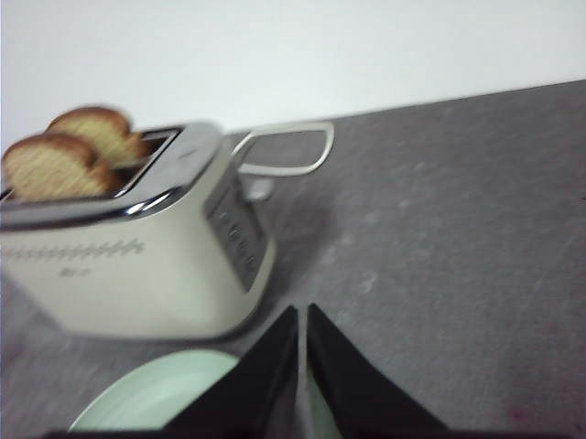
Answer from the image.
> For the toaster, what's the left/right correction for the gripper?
Left by 10.8 centimetres.
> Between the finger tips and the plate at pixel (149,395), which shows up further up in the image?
The finger tips.
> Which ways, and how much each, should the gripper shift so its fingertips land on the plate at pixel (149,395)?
Left by 13.8 centimetres, then down by 21.6 centimetres, then forward by 19.0 centimetres.
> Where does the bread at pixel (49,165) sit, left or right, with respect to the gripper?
Left.
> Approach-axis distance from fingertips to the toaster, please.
19.7 centimetres.
